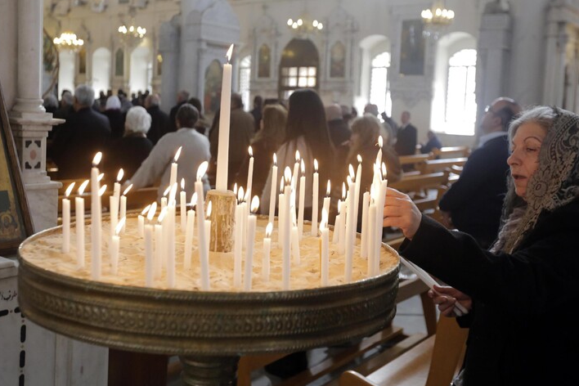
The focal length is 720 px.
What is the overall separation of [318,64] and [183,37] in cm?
1030

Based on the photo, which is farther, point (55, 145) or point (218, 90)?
point (218, 90)

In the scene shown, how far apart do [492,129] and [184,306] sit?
441 centimetres

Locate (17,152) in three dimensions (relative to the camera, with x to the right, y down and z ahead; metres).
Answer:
(-1.16, -0.17, 3.04)

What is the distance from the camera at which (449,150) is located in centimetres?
1400

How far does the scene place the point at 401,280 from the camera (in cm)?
438

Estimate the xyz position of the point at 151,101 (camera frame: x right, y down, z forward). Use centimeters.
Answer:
(-203, -134, 1053)

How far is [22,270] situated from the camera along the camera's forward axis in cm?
136

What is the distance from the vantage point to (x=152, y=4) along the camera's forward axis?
25.5 metres

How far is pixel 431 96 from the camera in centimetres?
2013

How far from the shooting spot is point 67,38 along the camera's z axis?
24.2 meters

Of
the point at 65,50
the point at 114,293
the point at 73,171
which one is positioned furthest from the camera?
the point at 65,50

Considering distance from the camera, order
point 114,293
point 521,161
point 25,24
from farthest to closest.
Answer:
point 25,24
point 521,161
point 114,293

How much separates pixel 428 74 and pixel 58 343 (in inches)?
712

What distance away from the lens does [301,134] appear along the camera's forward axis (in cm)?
449

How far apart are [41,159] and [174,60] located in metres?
9.87

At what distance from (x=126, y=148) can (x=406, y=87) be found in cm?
1563

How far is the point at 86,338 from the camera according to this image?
48.2 inches

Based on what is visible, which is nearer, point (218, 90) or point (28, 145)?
point (28, 145)

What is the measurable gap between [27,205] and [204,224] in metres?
1.74

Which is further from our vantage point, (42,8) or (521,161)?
(42,8)

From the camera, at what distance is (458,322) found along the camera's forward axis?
2.26 m

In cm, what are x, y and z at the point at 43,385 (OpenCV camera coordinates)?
(-102, 80, 296)
